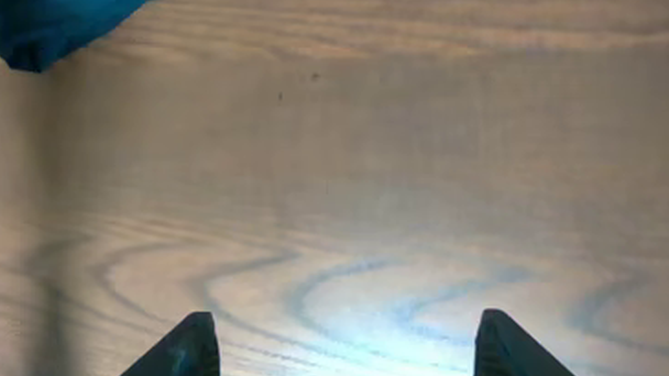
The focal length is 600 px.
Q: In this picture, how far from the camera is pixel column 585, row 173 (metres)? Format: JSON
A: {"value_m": 0.467}
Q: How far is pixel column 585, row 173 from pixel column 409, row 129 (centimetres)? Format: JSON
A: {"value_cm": 14.7}
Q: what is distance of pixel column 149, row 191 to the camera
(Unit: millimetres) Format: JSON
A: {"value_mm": 593}
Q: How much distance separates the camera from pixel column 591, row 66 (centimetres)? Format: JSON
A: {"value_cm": 47.3}
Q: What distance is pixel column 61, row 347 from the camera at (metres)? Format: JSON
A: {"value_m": 0.607}
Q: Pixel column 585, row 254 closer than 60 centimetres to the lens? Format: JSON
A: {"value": true}
